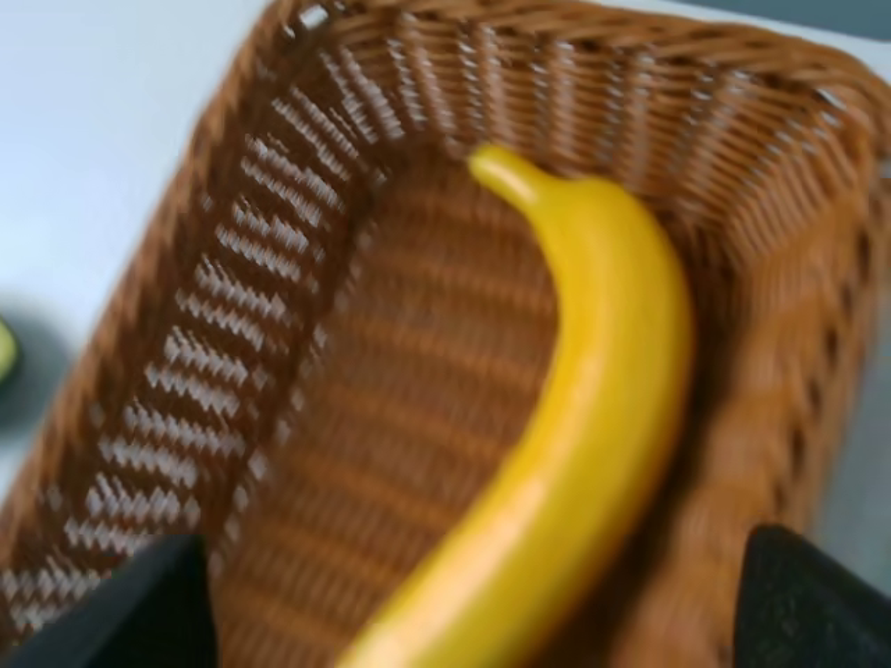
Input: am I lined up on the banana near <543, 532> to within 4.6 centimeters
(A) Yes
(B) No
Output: B
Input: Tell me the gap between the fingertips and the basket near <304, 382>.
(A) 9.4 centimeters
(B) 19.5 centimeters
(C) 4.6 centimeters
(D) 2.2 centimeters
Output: B
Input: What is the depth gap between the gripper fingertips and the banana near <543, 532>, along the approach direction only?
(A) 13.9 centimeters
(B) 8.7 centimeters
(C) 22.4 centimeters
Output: B
